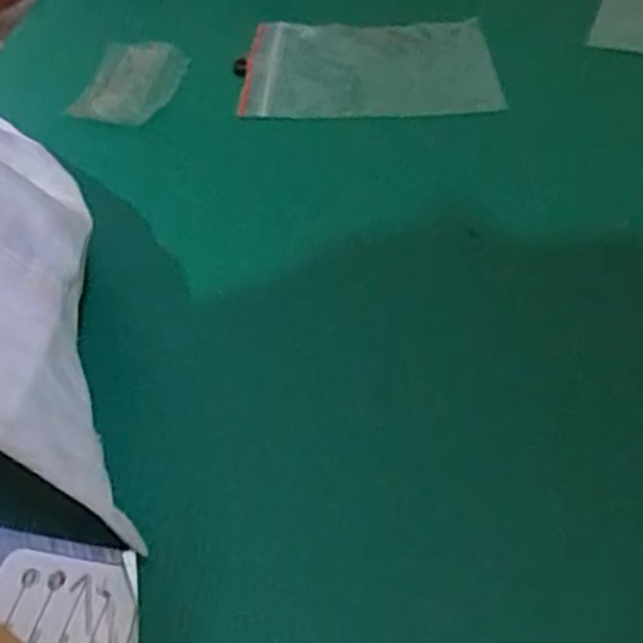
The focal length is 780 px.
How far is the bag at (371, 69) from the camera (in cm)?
36.7
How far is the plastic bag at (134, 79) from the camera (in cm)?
36.1
